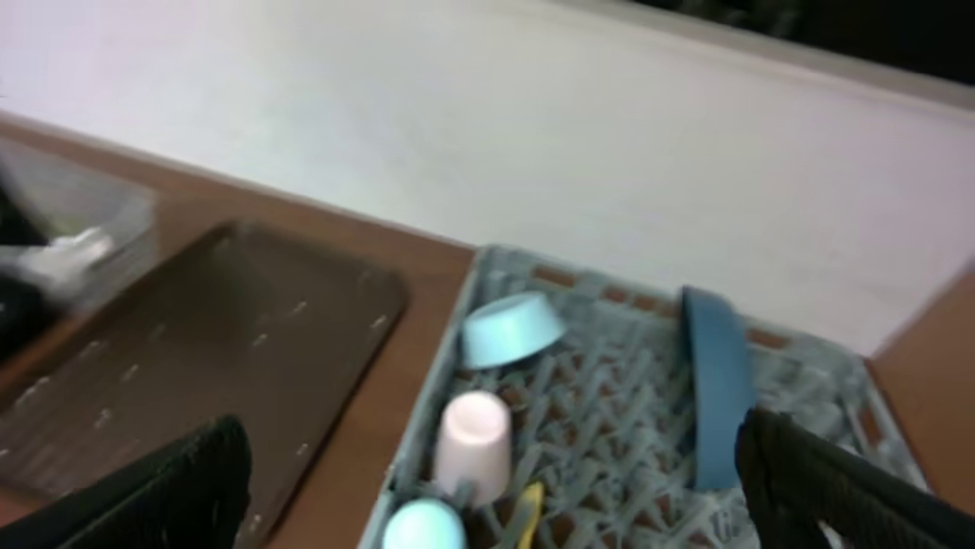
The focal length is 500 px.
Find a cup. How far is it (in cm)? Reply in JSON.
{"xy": [473, 458], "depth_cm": 42.1}
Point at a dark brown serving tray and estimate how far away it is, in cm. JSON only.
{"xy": [246, 333], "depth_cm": 58.1}
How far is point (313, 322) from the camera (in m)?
0.61
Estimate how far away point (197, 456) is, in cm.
8.1
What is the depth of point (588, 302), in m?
0.66
